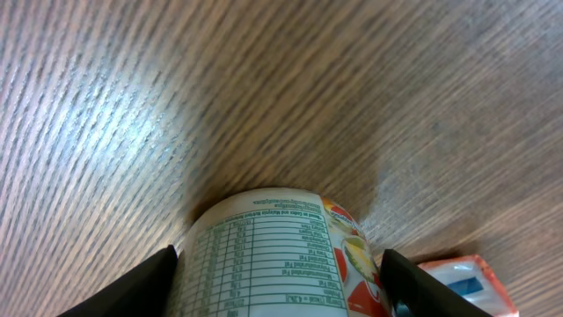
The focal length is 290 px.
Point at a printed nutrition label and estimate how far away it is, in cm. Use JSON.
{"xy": [262, 269], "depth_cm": 6.7}
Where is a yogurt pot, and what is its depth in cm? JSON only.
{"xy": [280, 262], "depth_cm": 6.9}
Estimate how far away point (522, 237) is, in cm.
11.4
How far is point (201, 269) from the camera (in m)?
0.073
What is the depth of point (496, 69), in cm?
7.7
